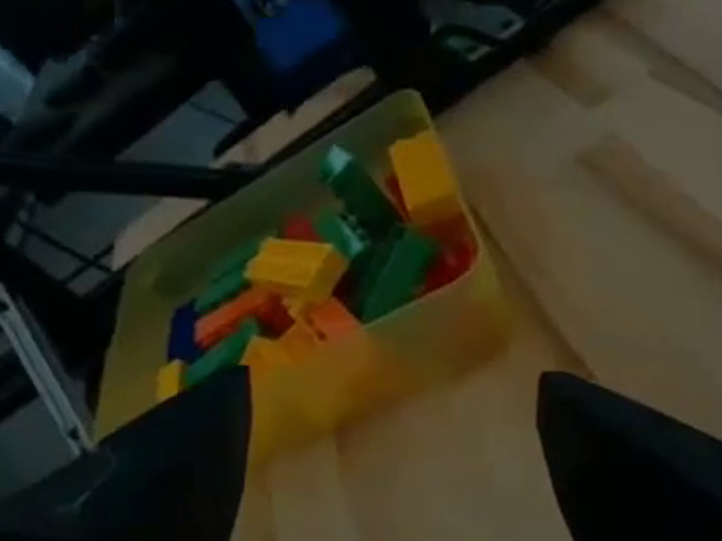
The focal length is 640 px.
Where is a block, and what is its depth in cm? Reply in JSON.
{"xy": [421, 166], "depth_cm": 39.3}
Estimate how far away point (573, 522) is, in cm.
9.5
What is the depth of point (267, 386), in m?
0.346
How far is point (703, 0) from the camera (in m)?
0.416
